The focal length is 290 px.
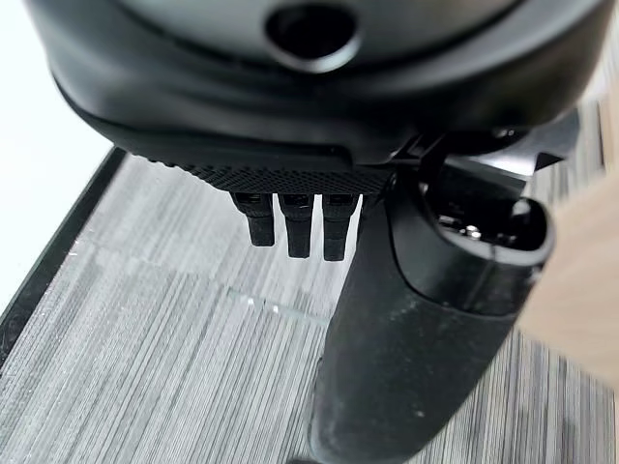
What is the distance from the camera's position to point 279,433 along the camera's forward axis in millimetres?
500

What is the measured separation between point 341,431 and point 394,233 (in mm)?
64

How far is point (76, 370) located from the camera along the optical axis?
0.501m

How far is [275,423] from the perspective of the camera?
50.4cm

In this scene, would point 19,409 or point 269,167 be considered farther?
point 19,409

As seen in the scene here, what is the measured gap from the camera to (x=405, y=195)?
6.4 cm

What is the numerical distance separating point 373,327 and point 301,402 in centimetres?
52.0

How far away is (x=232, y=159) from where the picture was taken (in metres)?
0.061

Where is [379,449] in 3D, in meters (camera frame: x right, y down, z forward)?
(0.016, 0.061, 0.086)

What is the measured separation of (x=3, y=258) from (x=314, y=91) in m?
0.675

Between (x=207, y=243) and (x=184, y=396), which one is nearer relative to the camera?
(x=184, y=396)

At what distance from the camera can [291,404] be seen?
51.6 cm

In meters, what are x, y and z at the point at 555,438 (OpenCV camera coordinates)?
(0.422, 0.354, 0.527)

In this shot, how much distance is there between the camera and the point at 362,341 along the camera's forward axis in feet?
0.248

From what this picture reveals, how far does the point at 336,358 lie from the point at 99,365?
605 mm

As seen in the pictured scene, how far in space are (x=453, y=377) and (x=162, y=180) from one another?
0.707 meters

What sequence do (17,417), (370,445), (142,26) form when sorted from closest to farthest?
(142,26), (370,445), (17,417)

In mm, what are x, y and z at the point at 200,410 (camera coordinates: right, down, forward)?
(-210, 285, 501)

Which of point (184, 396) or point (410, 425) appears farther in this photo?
point (184, 396)

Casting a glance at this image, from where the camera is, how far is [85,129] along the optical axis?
1.822 feet

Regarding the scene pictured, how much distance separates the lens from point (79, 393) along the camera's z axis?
0.490m

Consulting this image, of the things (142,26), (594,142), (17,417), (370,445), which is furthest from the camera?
(594,142)

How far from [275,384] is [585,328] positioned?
504 millimetres
